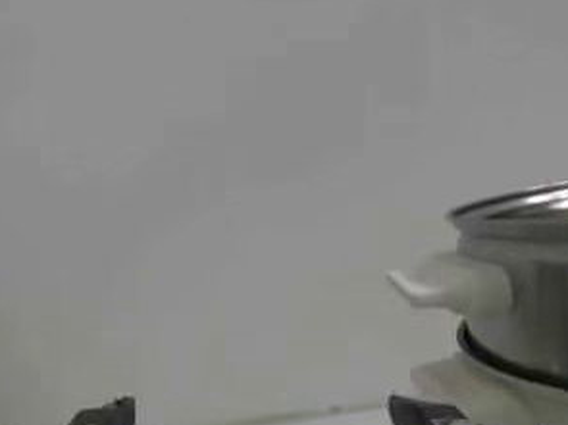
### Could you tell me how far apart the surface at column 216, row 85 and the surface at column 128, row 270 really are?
They're about 21.6 centimeters apart.

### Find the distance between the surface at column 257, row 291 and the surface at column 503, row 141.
Best guess: 29.9 centimeters.

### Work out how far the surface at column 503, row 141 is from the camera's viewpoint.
The surface at column 503, row 141 sits about 67.8 centimeters away.

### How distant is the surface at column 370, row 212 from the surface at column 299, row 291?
Just about 11.2 centimeters.

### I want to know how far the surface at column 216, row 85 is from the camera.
About 66.0 centimeters from the camera.

